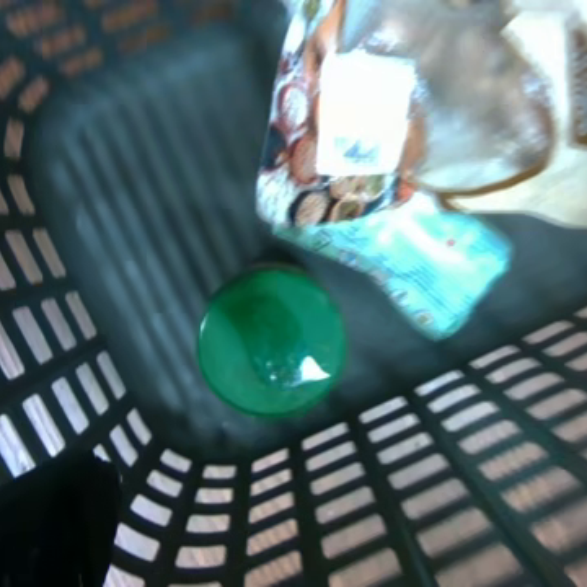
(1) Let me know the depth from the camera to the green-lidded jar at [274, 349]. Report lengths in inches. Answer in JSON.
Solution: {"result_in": 9.0}
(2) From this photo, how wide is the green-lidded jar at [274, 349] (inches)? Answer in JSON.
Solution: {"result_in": 2.5}
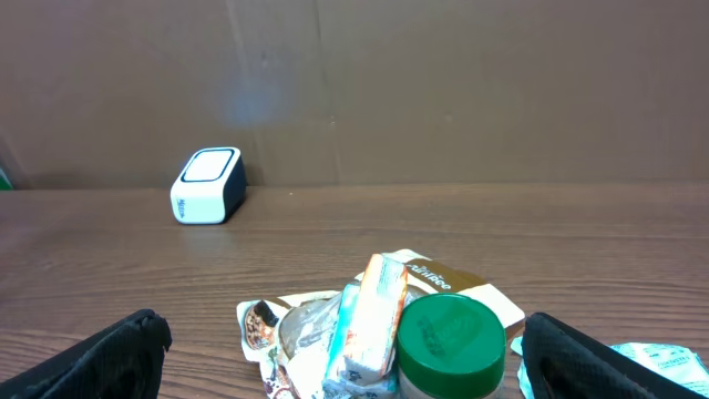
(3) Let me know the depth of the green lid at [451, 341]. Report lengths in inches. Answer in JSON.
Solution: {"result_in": 8.3}
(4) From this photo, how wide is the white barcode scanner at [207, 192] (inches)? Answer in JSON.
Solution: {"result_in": 4.5}
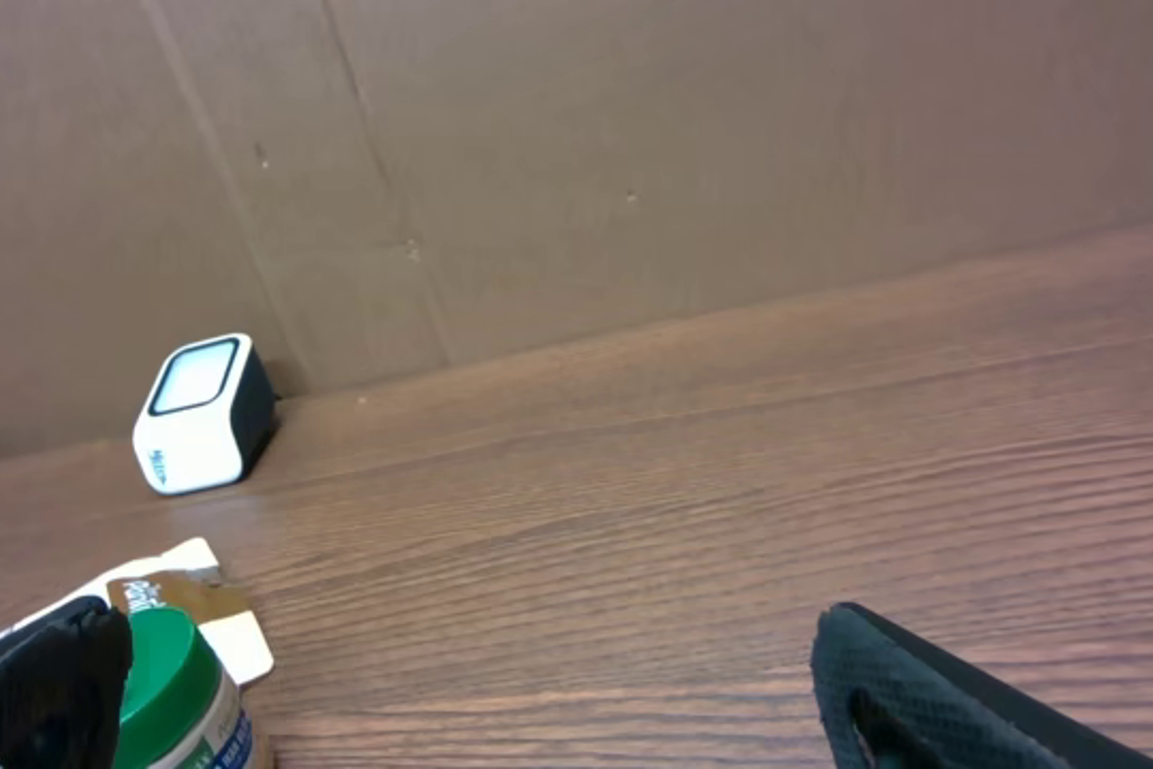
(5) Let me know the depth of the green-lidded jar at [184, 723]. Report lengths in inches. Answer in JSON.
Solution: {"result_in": 10.0}
